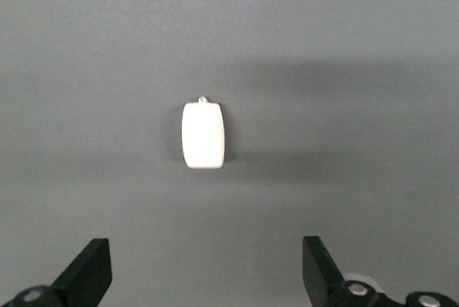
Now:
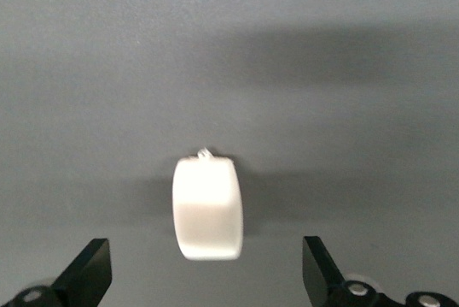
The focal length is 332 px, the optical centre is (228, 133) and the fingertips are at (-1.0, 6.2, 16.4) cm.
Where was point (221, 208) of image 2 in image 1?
[212, 133]
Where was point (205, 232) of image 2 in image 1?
[202, 149]
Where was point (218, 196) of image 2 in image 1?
[211, 125]
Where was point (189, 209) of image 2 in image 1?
[192, 132]
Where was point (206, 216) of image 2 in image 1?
[203, 138]
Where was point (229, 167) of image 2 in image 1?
[218, 108]
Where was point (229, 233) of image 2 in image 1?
[217, 150]
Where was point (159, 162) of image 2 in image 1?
[169, 107]
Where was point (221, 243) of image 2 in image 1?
[211, 157]
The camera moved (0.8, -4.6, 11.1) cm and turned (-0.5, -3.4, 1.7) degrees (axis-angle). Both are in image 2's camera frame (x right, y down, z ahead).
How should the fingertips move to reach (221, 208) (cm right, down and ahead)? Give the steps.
Same point in image 1: (212, 133)
Lens distortion: small
Corrected for the turn = (212, 133) rotated by (0.5, 3.4, -1.7) degrees = (232, 130)
Shift in y = 130 - 208 = -78 px
Pixels from centre = 130 - 133 = -3 px
Depth = (focal length × move down - pixels from centre × move ahead) / shift = (332 × (-4.6) - (-3) × 11.1) / (-78) = (-1527.2 - (-33.3)) / (-78) = -1493.9 / (-78) = 19.2 cm
Right of the camera = (x - centre x) × depth / focal length = (221 - 228) × 19.2 / 332 = -0.4 cm
Down from the camera = (y - centre y) × depth / focal length = (208 - 133) × 19.2 / 332 = 4.3 cm
Offset = (right, down, depth) - fingertips = (-0.4, 4.3, 19.2) - (-1.0, 6.2, 16.4) = (0.6, -1.9, 2.8) cm
Between the fingers? no
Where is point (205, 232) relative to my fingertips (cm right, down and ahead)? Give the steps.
Same point in image 1: (202, 149)
Lens distortion: small
Corrected for the turn = (202, 149) rotated by (0.5, 3.4, -1.7) degrees = (222, 147)
Shift in y = 147 - 232 = -85 px
Pixels from centre = 147 - 133 = 14 px
Depth = (focal length × move down - pixels from centre × move ahead) / shift = (332 × (-4.6) - 14 × 11.1) / (-85) = (-1527.2 - 155.4) / (-85) = -1682.6 / (-85) = 19.8 cm
Right of the camera = (x - centre x) × depth / focal length = (205 - 228) × 19.8 / 332 = -1.4 cm
Down from the camera = (y - centre y) × depth / focal length = (232 - 133) × 19.8 / 332 = 5.9 cm
Offset = (right, down, depth) - fingertips = (-1.4, 5.9, 19.8) - (-1.0, 6.2, 16.4) = (-0.4, -0.3, 3.4) cm
Between the fingers? no
